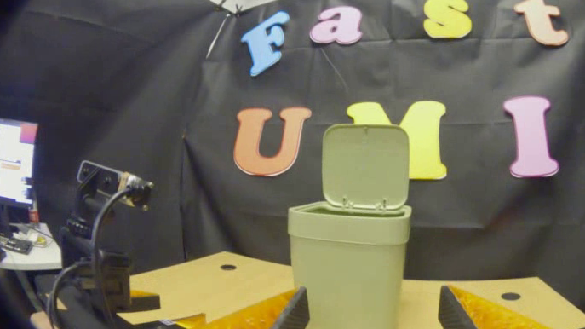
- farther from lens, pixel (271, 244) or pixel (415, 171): Pixel (271, 244).
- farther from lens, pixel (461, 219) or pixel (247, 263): Pixel (247, 263).
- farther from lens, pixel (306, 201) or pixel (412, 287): Pixel (306, 201).
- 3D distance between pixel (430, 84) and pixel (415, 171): 367 mm.
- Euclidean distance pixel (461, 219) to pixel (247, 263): 767 mm.
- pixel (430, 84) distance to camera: 839 mm.
